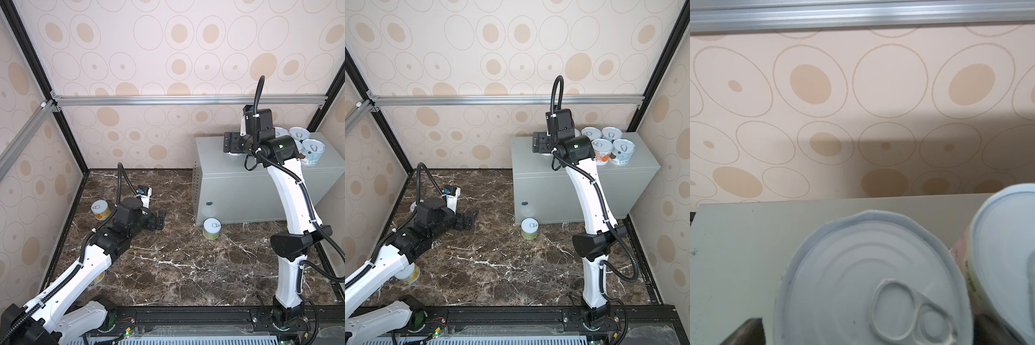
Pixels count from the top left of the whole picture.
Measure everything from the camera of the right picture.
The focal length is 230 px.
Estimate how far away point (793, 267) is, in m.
0.096
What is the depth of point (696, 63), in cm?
31.0
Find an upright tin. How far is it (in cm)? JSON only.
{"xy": [869, 306], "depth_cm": 8.8}
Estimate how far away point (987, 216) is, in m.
0.107
